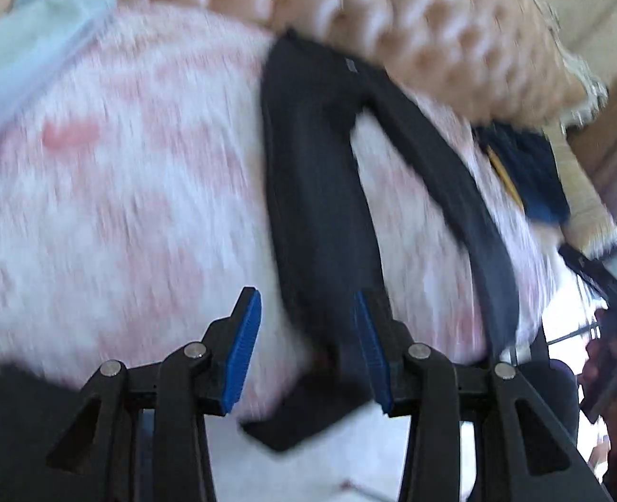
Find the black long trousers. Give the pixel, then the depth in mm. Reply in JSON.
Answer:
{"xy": [319, 191], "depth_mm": 249}

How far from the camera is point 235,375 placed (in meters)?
0.075

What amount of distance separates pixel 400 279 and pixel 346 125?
0.683 feet

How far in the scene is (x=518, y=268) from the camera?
1.280 ft

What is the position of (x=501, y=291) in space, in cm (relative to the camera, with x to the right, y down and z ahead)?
(26.0, 5.8, 33.3)

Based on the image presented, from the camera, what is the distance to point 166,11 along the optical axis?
0.283 meters

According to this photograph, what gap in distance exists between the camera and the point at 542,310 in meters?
0.431

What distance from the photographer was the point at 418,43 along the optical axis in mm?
537

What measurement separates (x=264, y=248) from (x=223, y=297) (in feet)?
0.154

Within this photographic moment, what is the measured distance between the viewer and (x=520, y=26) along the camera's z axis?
47.7 cm

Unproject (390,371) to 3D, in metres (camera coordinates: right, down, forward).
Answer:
(0.020, 0.030, 0.068)

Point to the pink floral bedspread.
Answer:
(124, 191)

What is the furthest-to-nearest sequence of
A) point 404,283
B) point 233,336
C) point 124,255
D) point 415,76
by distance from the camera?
1. point 415,76
2. point 404,283
3. point 124,255
4. point 233,336

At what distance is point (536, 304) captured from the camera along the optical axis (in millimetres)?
409

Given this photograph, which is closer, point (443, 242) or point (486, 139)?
point (443, 242)

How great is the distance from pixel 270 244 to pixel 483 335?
285 millimetres

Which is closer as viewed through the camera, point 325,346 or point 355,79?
point 325,346

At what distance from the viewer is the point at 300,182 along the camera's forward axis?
0.779 feet

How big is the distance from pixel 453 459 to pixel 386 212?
29.9 cm
